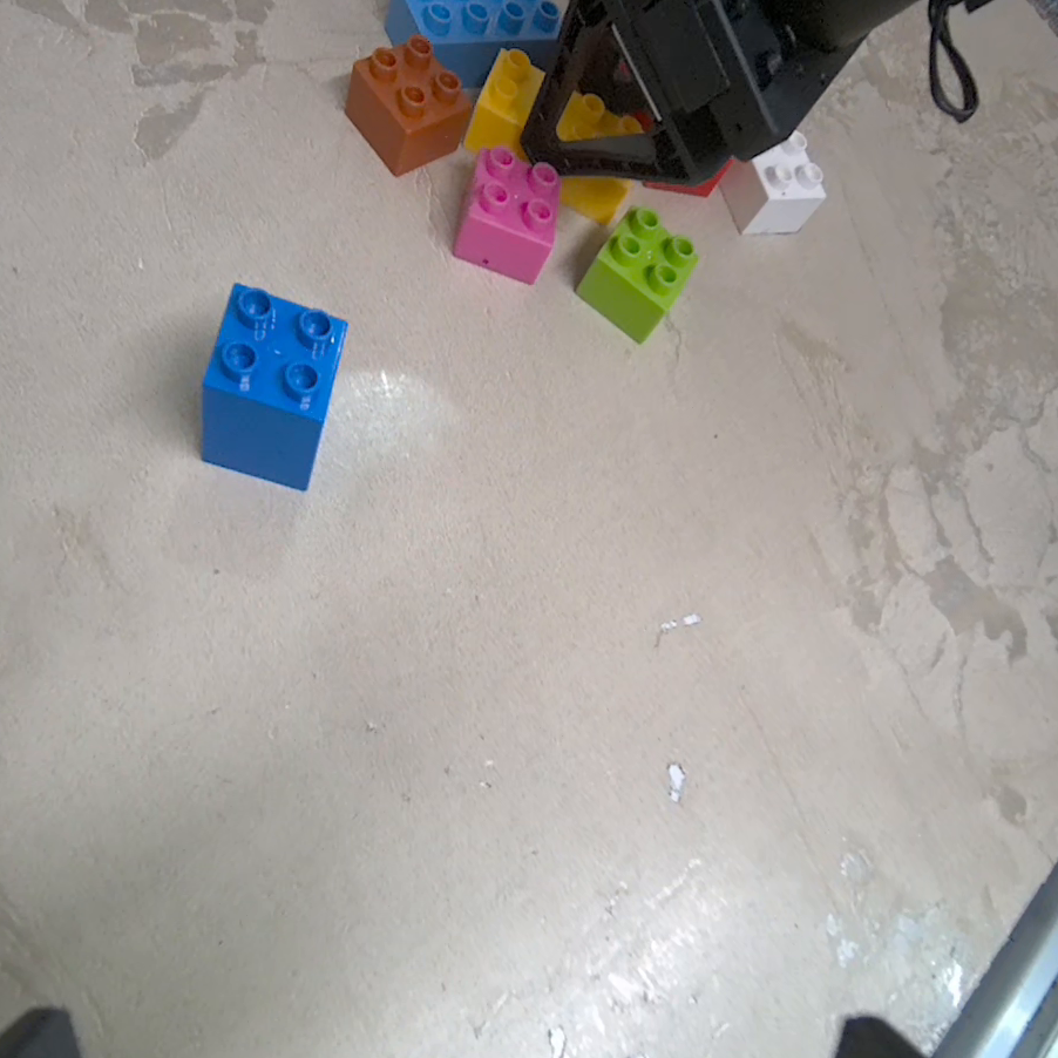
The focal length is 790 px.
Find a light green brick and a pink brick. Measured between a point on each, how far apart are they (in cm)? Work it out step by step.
Light green brick: at (645, 264), depth ~ 28.1 cm
Pink brick: at (504, 239), depth ~ 27.2 cm
Offset in the image plane ~ 5.1 cm
Depth offset = 28.1 - 27.2 = 0.9 cm
Total distance = sqrt(offset in the image plane**2 + depth offset**2) = sqrt(5.1**2 + 0.9**2) = 5.2 cm
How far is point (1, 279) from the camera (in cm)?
22.8
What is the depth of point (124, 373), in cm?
22.9
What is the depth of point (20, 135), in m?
0.245
